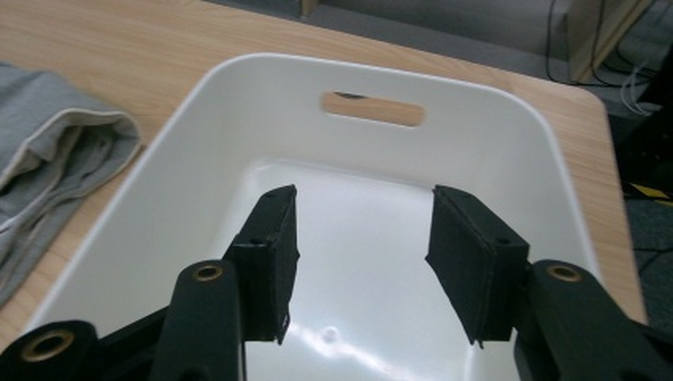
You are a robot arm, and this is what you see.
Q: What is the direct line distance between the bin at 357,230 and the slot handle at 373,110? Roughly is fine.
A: 133mm.
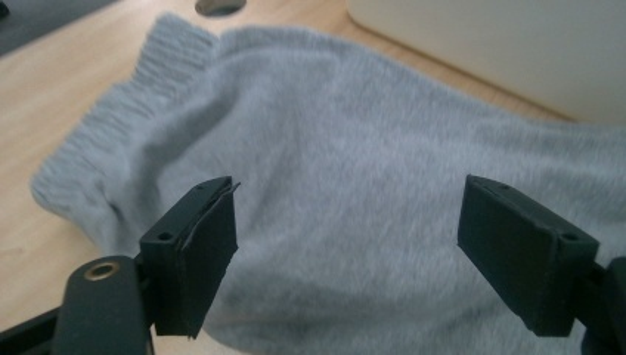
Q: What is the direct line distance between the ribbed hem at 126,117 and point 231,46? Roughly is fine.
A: 71mm.
